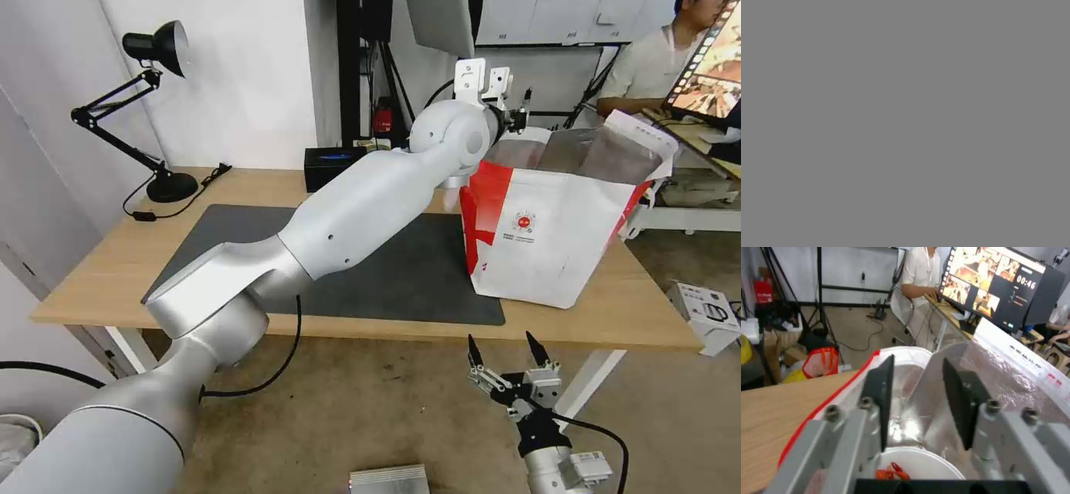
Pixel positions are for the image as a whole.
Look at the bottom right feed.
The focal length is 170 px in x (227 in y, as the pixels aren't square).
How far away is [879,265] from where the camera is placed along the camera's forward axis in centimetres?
278.9

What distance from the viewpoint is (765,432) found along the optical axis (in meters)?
0.411

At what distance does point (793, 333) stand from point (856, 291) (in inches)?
51.45

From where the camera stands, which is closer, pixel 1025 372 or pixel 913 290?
pixel 1025 372

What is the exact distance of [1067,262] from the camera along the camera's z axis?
3995 mm

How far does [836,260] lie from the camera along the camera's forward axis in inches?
95.26

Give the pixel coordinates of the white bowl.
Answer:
(926, 461)

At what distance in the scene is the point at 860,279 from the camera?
2721 mm

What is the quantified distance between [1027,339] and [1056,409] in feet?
4.526

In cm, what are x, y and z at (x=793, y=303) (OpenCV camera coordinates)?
(-137.0, -61.5, 206.4)

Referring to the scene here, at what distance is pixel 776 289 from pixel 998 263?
2.336 metres

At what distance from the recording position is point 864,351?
2191mm

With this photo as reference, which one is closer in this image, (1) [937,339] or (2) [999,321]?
(2) [999,321]

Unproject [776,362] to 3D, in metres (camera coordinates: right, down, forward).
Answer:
(-1.079, -0.045, 1.396)

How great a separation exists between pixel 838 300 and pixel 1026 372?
2854 mm

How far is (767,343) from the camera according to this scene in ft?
4.265

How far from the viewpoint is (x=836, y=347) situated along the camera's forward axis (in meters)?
1.771

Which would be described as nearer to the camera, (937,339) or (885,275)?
(937,339)
